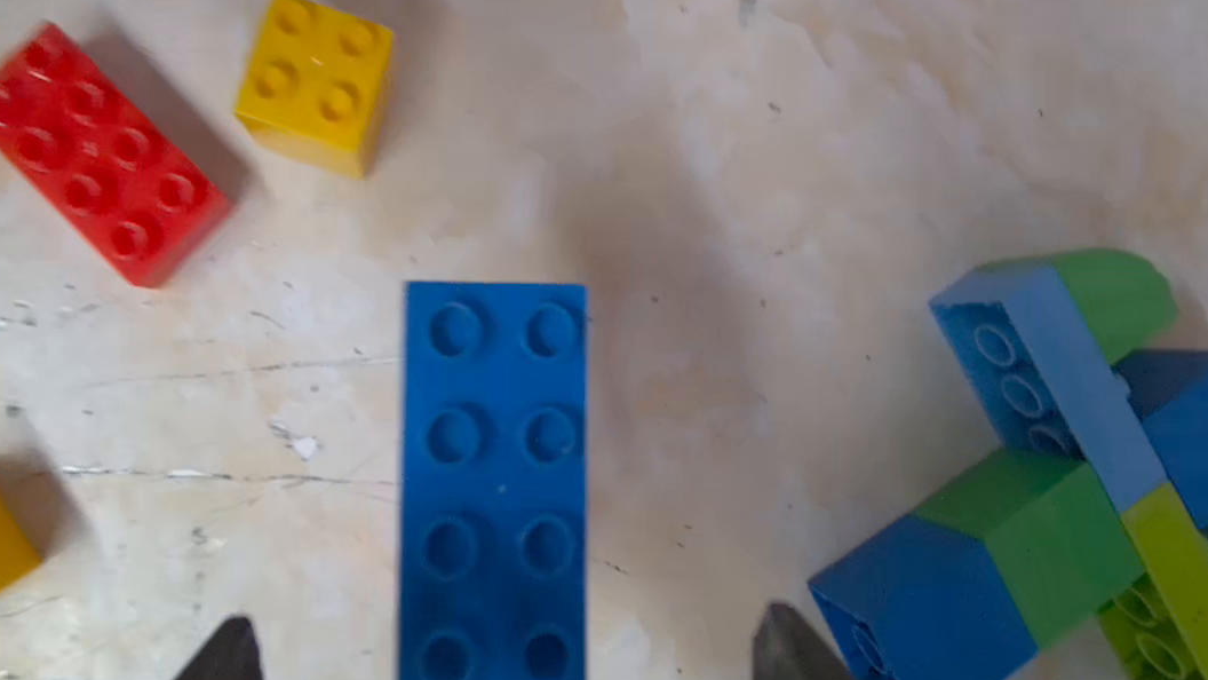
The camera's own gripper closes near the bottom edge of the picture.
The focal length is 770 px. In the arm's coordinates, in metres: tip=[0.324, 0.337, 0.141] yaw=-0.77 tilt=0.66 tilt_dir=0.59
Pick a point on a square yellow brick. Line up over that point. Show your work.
Square yellow brick: at (317, 78)
Where the gripper would land: (468, 606)
Offset right in the picture ~ -0.032 m
Offset up in the picture ~ 0.102 m
Picture right, in the arm's axes = (cos(yaw), sin(yaw)) = (cos(-0.77), sin(-0.77)) = (0.718, -0.696)
Picture up, in the arm's axes = (-sin(yaw), cos(yaw)) = (0.696, 0.718)
Move = offset right * picture right + offset up * picture up = -0.032 * (0.718, -0.696) + 0.102 * (0.696, 0.718) = (0.048, 0.096) m
Goal = tip + move = (0.324, 0.337) + (0.048, 0.096) = (0.372, 0.433) m
Distance to move = sqrt(0.048**2 + 0.096**2) = 0.107 m
Already lined up (within 0.02 m)? 0.107 >= 0.02, so no
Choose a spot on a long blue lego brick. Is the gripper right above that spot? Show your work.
Long blue lego brick: at (493, 485)
Where the gripper would land: (468, 606)
Offset right in the picture ~ 0.004 m
Offset up in the picture ~ 0.018 m
Picture right, in the arm's axes = (cos(yaw), sin(yaw)) = (cos(-0.77), sin(-0.77)) = (0.718, -0.696)
Picture up, in the arm's axes = (-sin(yaw), cos(yaw)) = (0.696, 0.718)
Move = offset right * picture right + offset up * picture up = 0.004 * (0.718, -0.696) + 0.018 * (0.696, 0.718) = (0.015, 0.010) m
Goal = tip + move = (0.324, 0.337) + (0.015, 0.010) = (0.339, 0.347) m
Distance to move = sqrt(0.015**2 + 0.010**2) = 0.018 m
Lined up (within 0.02 m)? 0.018 < 0.02, so yes
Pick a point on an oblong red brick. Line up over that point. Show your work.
Oblong red brick: at (95, 152)
Where the gripper would land: (468, 606)
Offset right in the picture ~ -0.090 m
Offset up in the picture ~ 0.087 m
Picture right, in the arm's axes = (cos(yaw), sin(yaw)) = (cos(-0.77), sin(-0.77)) = (0.718, -0.696)
Picture up, in the arm's axes = (-sin(yaw), cos(yaw)) = (0.696, 0.718)
Move = offset right * picture right + offset up * picture up = -0.090 * (0.718, -0.696) + 0.087 * (0.696, 0.718) = (-0.004, 0.125) m
Goal = tip + move = (0.324, 0.337) + (-0.004, 0.125) = (0.320, 0.462) m
Distance to move = sqrt((-0.004)**2 + 0.125**2) = 0.125 m
Already lined up (within 0.02 m)? 0.125 >= 0.02, so no
